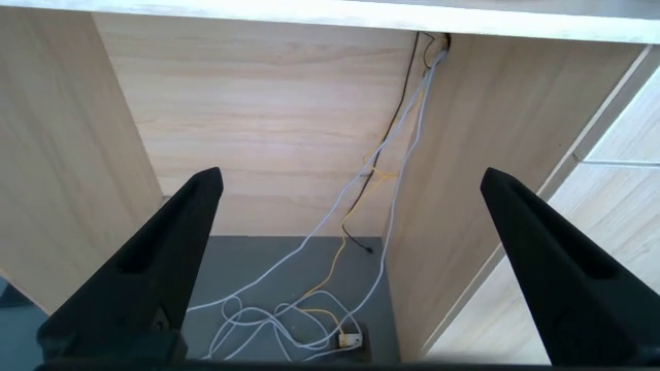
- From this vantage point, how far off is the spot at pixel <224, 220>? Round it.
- I'd say 1.17 meters.
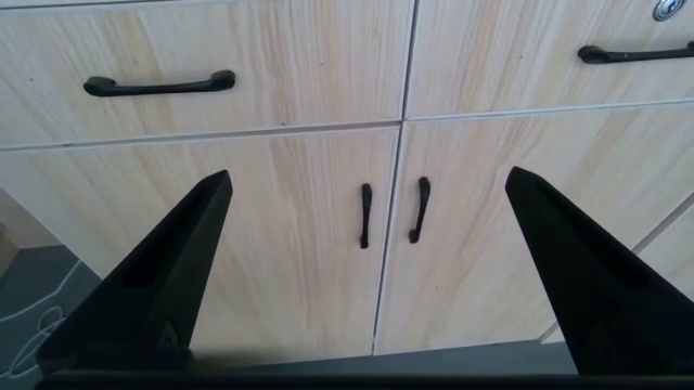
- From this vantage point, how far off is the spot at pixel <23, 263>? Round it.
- I'd say 1.17 meters.
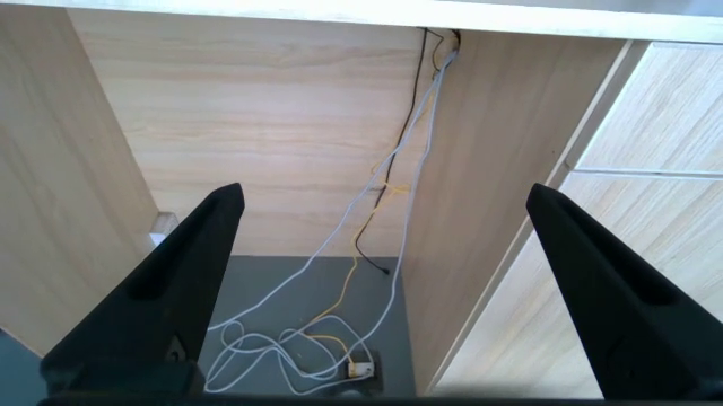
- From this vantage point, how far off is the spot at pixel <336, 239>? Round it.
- I'd say 1.19 meters.
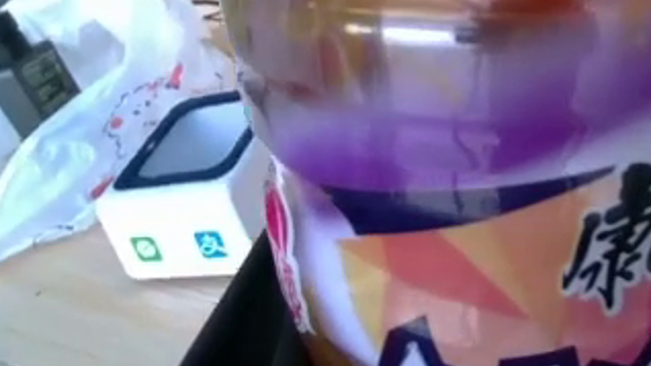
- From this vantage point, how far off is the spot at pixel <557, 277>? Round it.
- I'd say 0.06 meters.
